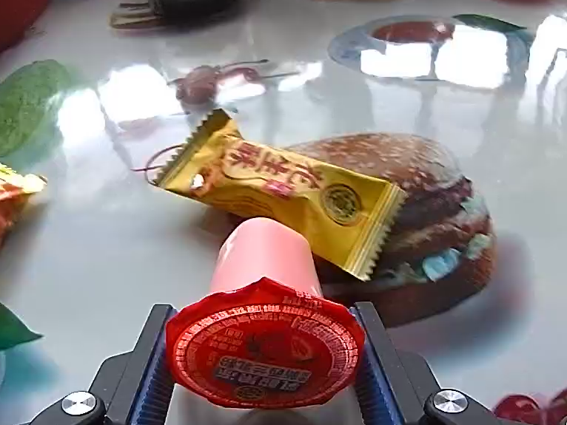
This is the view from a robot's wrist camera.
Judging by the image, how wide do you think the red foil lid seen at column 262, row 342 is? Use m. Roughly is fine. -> 0.04 meters
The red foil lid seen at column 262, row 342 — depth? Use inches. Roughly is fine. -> 4 inches
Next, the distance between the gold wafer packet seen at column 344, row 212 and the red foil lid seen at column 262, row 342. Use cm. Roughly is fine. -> 6 centimeters
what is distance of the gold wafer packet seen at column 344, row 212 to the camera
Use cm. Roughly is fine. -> 14 centimeters
